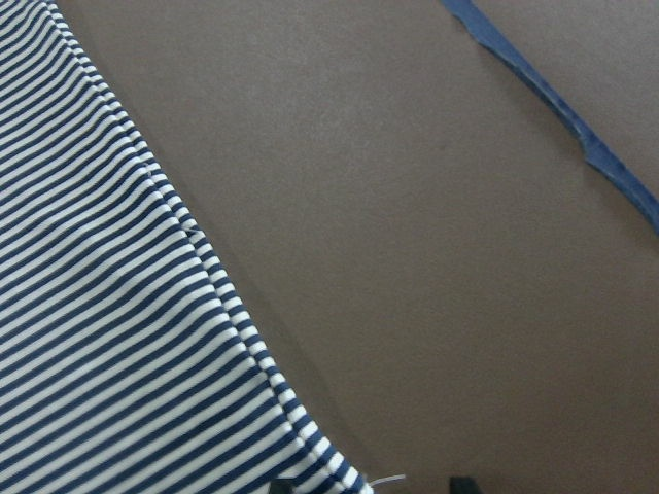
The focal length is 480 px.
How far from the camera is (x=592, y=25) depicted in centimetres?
18.8

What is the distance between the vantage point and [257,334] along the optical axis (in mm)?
171

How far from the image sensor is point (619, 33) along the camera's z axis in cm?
18.6

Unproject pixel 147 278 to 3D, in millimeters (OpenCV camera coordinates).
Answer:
(-70, 13, 183)

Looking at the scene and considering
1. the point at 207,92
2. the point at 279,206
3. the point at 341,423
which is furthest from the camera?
the point at 207,92

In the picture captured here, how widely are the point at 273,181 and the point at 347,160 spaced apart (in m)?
0.030

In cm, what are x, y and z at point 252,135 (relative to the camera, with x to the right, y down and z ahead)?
(-3.2, -4.5, 19.6)

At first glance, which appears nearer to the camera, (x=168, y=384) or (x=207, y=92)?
(x=168, y=384)

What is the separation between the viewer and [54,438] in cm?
16.9

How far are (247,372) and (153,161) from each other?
0.318ft

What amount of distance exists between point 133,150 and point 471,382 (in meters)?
0.160

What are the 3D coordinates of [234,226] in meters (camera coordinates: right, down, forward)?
(-0.038, -0.007, 0.185)

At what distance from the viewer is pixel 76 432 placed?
0.555 ft

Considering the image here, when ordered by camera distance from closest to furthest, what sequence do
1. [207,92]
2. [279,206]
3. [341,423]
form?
1. [341,423]
2. [279,206]
3. [207,92]

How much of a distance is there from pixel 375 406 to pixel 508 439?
4.3 centimetres

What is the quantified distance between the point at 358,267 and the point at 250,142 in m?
0.070

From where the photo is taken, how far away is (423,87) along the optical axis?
19.1 centimetres

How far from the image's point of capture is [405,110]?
18.9cm

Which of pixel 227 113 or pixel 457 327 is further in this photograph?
pixel 227 113

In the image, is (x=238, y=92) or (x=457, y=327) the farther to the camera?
(x=238, y=92)

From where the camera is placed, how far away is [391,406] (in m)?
0.158

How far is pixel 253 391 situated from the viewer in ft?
0.537
